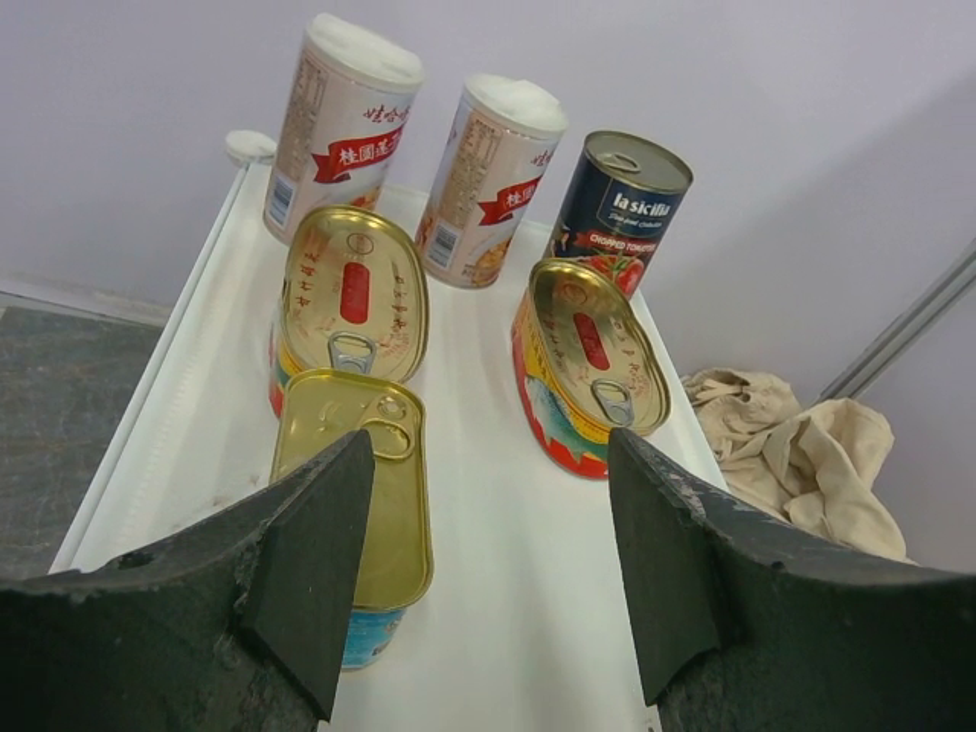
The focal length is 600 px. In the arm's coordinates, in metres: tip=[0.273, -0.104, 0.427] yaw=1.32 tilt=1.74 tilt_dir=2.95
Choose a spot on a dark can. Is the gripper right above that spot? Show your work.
Dark can: pixel (629, 186)
Spot straight below the gripper: (419, 573)
Gap right in the picture ≈ 0.092 m
Gap up in the picture ≈ 0.244 m
Picture right, in the arm's axes = (cos(yaw), sin(yaw)) = (cos(1.32), sin(1.32)) = (0.248, 0.969)
Picture up, in the arm's axes = (-sin(yaw), cos(yaw)) = (-0.969, 0.248)
Move = gap right × picture right + gap up × picture up = 0.092 × (0.248, 0.969) + 0.244 × (-0.969, 0.248) = (-0.214, 0.150) m
New position = tip + move = (0.273, -0.104) + (-0.214, 0.150) = (0.059, 0.046) m
Length of the move = √((-0.214)² + 0.150²) = 0.261 m
Lined up (within 0.02 m)? 0.261 ≥ 0.02, so no
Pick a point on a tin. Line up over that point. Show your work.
Tin: pixel (587, 372)
Spot straight below the gripper: (419, 573)
Gap right in the picture ≈ 0.082 m
Gap up in the picture ≈ 0.139 m
Picture right, in the arm's axes = (cos(yaw), sin(yaw)) = (cos(1.32), sin(1.32)) = (0.248, 0.969)
Picture up, in the arm's axes = (-sin(yaw), cos(yaw)) = (-0.969, 0.248)
Move = gap right × picture right + gap up × picture up = 0.082 × (0.248, 0.969) + 0.139 × (-0.969, 0.248) = (-0.114, 0.114) m
New position = tip + move = (0.273, -0.104) + (-0.114, 0.114) = (0.159, 0.010) m
Length of the move = √((-0.114)² + 0.114²) = 0.161 m
Lined up before moving (within 0.02 m)? 0.161 ≥ 0.02, so no
